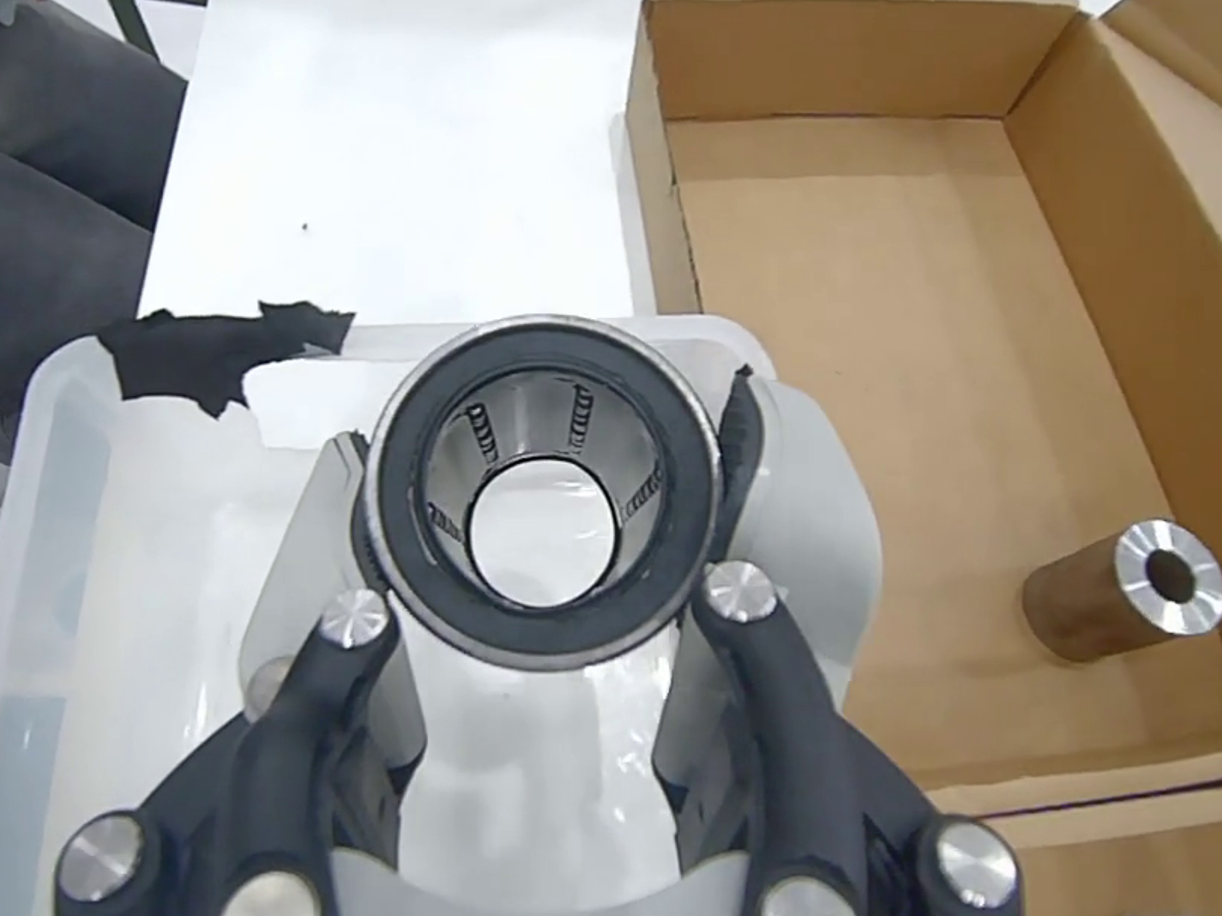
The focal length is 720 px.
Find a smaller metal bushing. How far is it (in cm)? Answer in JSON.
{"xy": [1148, 582], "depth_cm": 22.1}
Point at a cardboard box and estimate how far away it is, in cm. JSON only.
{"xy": [1075, 273], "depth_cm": 33.3}
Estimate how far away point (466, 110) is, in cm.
36.5
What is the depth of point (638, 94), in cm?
33.0
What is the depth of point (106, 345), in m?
0.187
